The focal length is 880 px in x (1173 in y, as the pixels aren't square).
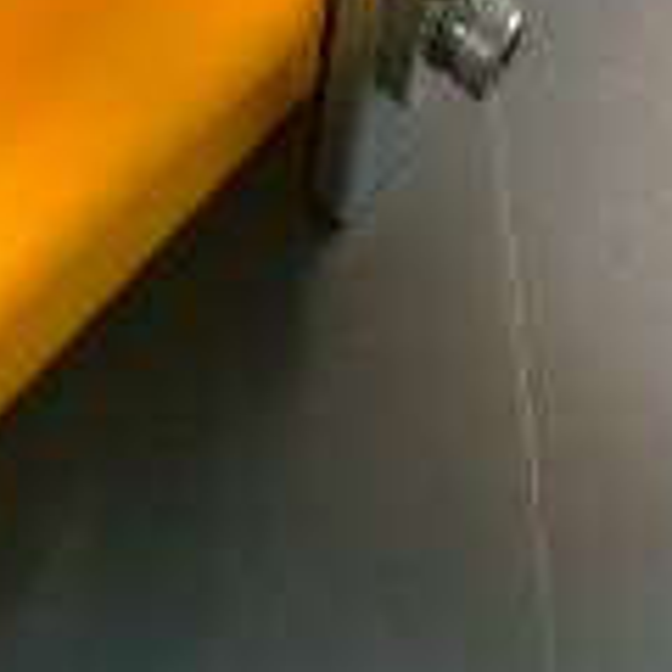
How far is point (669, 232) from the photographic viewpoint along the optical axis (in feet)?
0.48

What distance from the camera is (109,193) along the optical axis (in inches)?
3.95

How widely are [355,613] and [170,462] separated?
0.03 meters

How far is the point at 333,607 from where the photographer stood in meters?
0.11

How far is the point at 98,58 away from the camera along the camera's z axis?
4.11 inches

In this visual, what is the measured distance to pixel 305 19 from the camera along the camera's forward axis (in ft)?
0.38

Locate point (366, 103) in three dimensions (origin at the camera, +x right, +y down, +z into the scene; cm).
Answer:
(0.4, -2.3, 11.4)

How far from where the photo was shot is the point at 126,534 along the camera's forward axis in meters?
0.11

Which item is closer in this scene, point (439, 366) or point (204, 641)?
point (204, 641)

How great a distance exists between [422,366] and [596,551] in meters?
0.03

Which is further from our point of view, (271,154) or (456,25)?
(271,154)

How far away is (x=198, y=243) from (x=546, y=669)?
62mm

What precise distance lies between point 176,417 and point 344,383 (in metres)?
0.02

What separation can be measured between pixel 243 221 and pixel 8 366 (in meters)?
0.04

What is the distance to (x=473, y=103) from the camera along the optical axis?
15.0 centimetres

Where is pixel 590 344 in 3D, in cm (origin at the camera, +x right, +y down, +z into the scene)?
(3.6, 0.0, 13.5)

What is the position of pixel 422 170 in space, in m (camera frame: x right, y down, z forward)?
(0.014, -0.020, 0.143)

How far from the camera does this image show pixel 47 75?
10.2cm

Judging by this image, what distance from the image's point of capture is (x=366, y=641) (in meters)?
0.11

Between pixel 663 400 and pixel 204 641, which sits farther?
pixel 663 400

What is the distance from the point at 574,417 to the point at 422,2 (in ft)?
0.17
